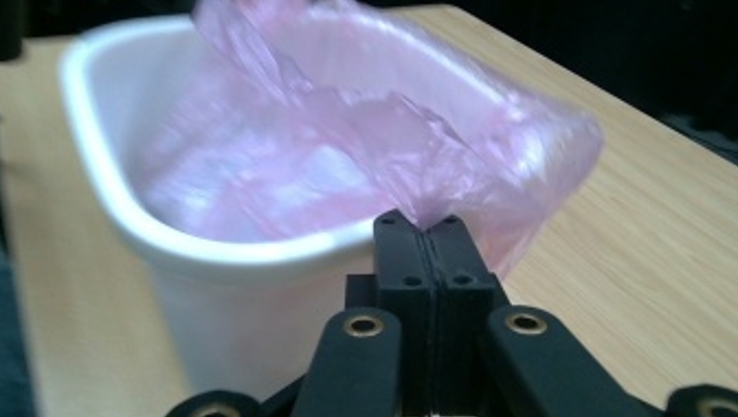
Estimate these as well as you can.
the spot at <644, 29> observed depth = 1.47 meters
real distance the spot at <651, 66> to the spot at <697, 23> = 0.21 meters
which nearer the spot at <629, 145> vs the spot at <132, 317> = The spot at <132, 317>
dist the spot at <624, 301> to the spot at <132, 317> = 0.31 meters
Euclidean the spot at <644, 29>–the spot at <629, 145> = 1.25 meters
